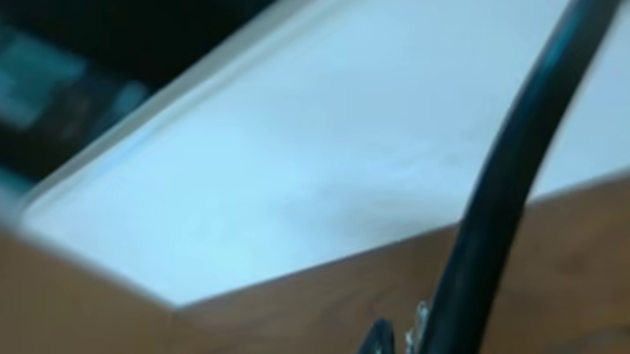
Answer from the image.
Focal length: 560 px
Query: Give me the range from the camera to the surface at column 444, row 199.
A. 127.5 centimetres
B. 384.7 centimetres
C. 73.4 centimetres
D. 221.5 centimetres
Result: C
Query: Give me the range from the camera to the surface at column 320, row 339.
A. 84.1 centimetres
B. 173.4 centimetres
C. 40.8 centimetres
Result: A
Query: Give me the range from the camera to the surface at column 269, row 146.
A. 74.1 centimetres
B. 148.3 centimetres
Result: A
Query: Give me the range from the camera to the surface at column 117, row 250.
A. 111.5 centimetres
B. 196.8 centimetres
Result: A
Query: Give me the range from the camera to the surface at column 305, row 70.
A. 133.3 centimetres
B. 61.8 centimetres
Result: B
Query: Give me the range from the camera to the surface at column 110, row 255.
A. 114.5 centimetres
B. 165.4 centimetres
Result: A
